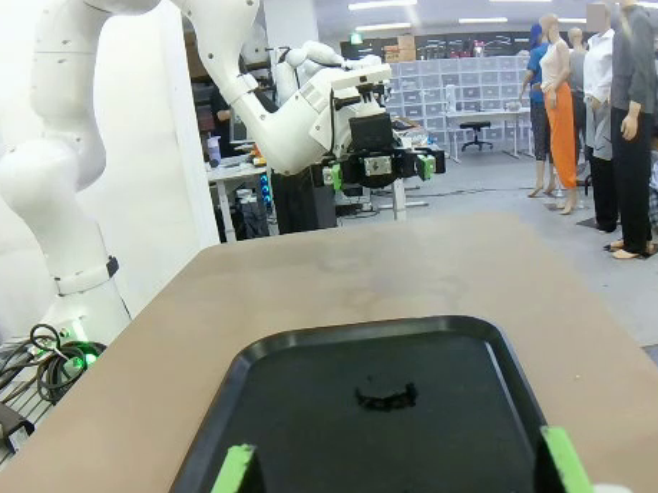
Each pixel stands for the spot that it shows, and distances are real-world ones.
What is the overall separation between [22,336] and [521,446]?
7.977 feet

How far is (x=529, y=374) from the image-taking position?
397 millimetres

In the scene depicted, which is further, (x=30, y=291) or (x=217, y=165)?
(x=217, y=165)

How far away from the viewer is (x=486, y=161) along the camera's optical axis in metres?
5.79

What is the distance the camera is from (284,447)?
363mm

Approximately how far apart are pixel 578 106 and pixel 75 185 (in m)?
3.96

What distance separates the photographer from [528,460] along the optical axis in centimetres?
29.8

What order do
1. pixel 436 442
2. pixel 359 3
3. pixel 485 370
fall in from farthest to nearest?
pixel 359 3, pixel 485 370, pixel 436 442

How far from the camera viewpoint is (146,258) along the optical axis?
6.295 feet

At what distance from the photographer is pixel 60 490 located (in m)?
0.34

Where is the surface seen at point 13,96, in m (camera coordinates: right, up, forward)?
(-1.263, 0.619, 1.782)

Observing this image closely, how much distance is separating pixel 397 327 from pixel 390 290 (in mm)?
132

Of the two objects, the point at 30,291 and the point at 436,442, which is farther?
the point at 30,291

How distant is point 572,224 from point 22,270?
11.554ft

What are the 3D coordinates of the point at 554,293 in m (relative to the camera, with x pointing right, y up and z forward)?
(0.247, -0.049, 0.537)

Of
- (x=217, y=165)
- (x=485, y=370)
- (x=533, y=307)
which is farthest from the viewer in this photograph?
(x=217, y=165)

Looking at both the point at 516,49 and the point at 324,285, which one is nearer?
the point at 324,285

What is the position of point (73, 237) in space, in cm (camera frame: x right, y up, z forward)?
(-40.6, 2.0, 76.8)

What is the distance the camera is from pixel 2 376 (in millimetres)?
766

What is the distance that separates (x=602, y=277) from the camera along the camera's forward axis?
8.688 ft

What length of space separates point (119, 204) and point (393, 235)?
1.34 meters

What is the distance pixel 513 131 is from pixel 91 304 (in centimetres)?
548.4

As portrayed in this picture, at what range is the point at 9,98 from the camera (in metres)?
1.78
